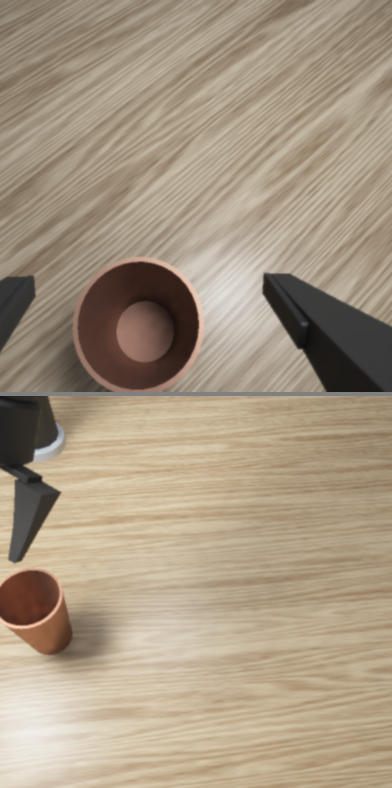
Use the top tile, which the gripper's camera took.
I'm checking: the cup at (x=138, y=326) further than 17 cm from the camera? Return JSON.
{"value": true}
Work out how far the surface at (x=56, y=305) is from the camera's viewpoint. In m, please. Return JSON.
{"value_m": 0.327}
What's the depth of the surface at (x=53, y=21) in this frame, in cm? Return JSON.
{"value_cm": 46.0}
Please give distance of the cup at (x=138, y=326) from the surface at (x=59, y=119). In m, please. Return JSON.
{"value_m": 0.241}
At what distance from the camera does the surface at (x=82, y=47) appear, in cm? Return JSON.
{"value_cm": 44.7}
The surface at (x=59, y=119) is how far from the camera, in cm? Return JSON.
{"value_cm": 40.4}
